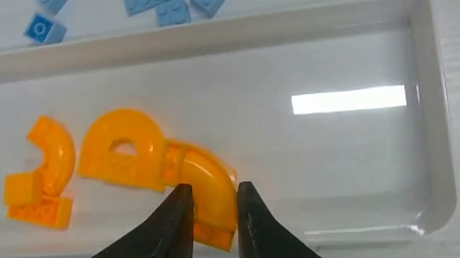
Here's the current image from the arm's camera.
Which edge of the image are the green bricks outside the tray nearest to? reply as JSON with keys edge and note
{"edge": "top", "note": "the bricks outside the tray are blue, not green"}
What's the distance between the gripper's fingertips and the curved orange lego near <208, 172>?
0.3 in.
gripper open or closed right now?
It's at least partly open, as the two fingertips are visibly apart.
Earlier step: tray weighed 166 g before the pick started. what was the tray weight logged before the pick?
It was logged at 166 g.
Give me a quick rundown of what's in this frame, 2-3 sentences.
A shallow white tray holds several orange toy-brick pieces, some of them curved, grouped toward its left side. Some blue bricks sit outside the tray along the top edge of the view. Two black gripper fingers reach in from the bottom next to one of the orange pieces.
